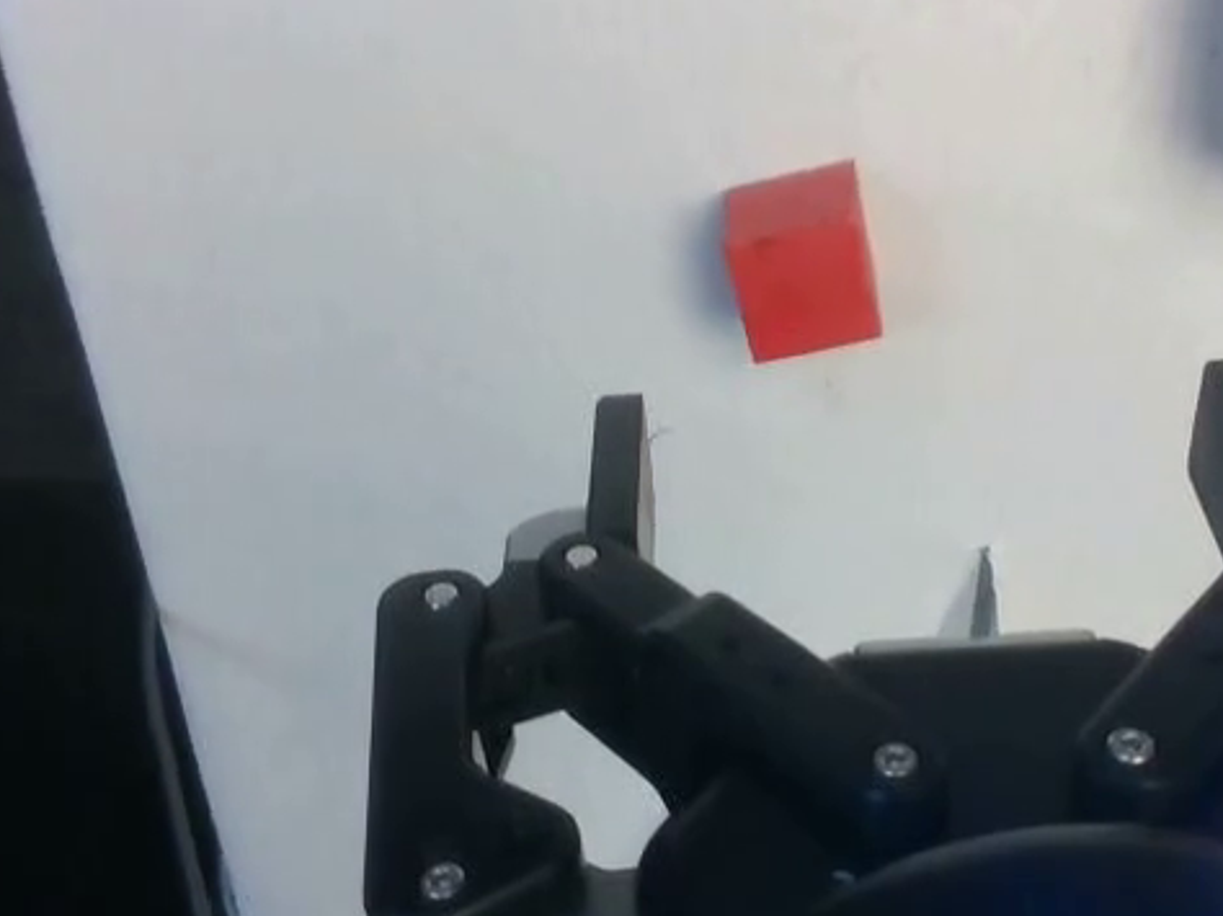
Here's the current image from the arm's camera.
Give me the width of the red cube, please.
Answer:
Approximately 5 centimetres.
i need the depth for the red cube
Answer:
Depth: 56 centimetres.
